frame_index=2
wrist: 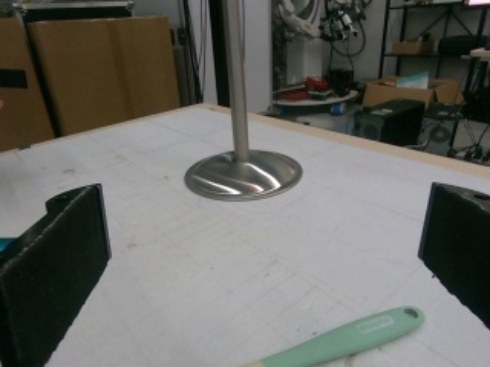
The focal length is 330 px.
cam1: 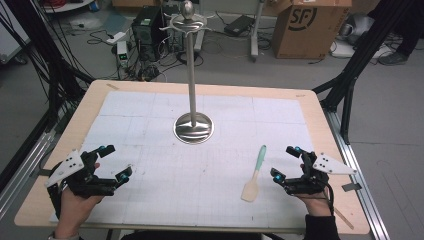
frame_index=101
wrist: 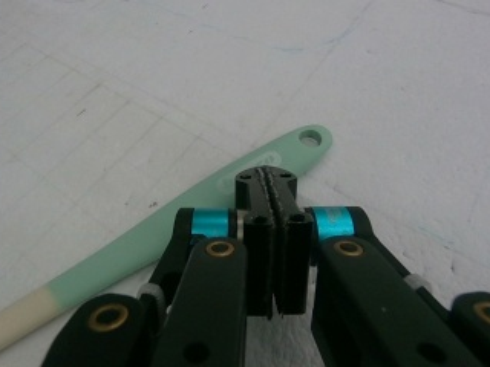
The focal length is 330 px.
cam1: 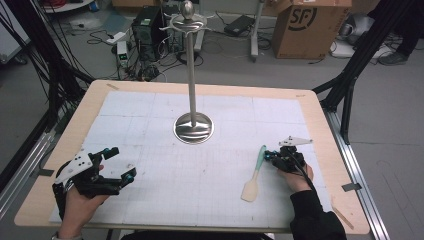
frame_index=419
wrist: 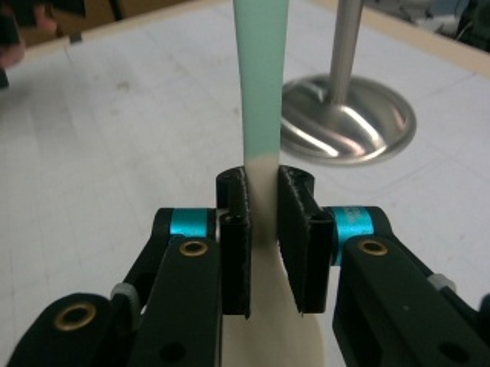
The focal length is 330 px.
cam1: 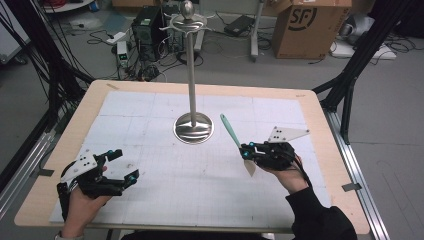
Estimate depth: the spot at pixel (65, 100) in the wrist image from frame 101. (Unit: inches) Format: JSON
{"result_in": 5.7}
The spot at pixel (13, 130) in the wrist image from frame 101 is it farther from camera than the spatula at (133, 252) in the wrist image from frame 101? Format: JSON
{"result": true}
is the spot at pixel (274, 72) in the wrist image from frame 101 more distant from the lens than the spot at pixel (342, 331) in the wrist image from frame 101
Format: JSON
{"result": true}
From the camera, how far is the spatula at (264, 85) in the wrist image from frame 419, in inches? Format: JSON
{"result_in": 3.5}
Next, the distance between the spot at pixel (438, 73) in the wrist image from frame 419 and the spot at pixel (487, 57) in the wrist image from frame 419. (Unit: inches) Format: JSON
{"result_in": 2.9}
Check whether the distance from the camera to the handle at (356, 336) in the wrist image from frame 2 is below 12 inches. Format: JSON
{"result": true}
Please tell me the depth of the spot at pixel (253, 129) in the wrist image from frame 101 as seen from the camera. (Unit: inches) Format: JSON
{"result_in": 5.2}
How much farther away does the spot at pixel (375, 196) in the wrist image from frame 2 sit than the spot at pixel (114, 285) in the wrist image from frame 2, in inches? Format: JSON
{"result_in": 4.1}
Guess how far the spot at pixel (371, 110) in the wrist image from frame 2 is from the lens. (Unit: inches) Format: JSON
{"result_in": 67.8}
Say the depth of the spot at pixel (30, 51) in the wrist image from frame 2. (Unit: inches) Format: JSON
{"result_in": 67.1}
